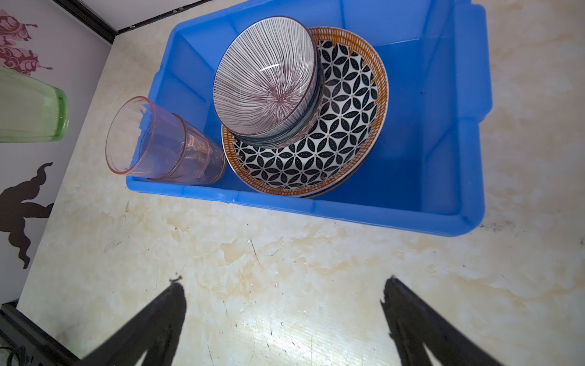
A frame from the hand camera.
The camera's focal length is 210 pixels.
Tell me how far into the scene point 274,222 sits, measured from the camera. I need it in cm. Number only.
28
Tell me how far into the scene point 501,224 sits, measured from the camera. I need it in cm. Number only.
19
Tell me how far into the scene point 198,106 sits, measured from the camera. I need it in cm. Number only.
36
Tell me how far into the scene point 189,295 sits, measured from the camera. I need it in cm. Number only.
30
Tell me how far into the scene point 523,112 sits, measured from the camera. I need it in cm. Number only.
21
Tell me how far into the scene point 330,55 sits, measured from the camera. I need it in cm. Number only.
26
